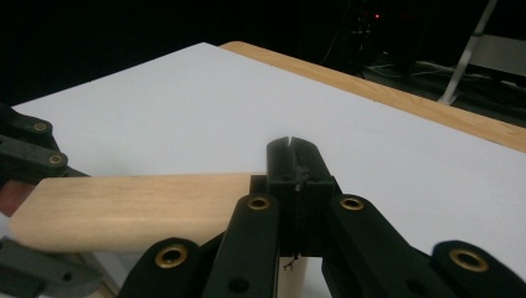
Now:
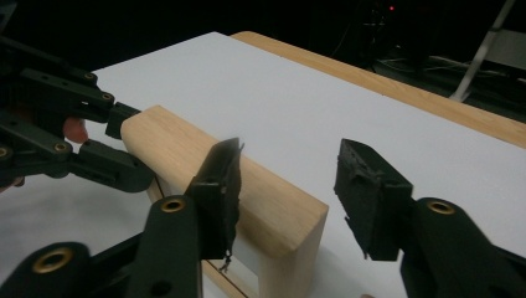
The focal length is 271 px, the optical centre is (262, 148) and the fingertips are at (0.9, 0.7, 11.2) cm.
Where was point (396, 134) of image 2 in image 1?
[389, 140]
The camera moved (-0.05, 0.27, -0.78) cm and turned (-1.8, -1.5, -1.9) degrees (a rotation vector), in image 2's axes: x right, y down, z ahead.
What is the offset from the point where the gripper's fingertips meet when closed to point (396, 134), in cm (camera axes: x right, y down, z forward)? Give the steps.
In image 1: (389, 140)
Lens distortion: small
Without the rotation = (389, 140) rotated by (1.8, 1.5, 1.9) degrees = (398, 136)
Parallax in x = 398 - 396 = 2 px, too small to triangulate
Estimated depth ≈ 32.9 cm
Right of the camera = (x - centre x) · depth / focal length = (396 - 262) · 32.9 / 271 = 16.3 cm
Down from the camera = (y - centre y) · depth / focal length = (134 - 148) · 32.9 / 271 = -1.7 cm
From the fingertips = (right, down, depth) - fingertips = (16.3, -1.7, 32.9) - (0.9, 0.7, 11.2) = (15.4, -2.4, 21.7) cm
Would closing now pinch that exact spot? no
